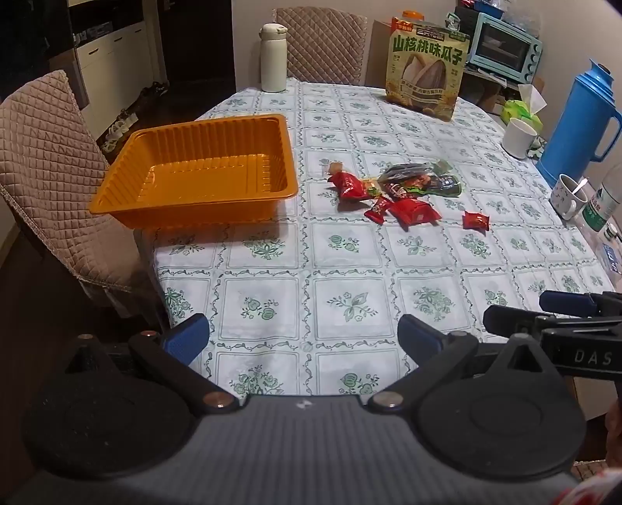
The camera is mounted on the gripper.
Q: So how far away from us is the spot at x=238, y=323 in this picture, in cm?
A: 29.2
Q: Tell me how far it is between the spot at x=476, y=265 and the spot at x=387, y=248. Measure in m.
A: 0.135
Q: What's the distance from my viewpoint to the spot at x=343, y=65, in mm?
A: 1165
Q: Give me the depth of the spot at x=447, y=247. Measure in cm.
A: 36.8
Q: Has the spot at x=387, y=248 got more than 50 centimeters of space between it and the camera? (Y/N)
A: N
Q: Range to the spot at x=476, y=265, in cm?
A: 35.0
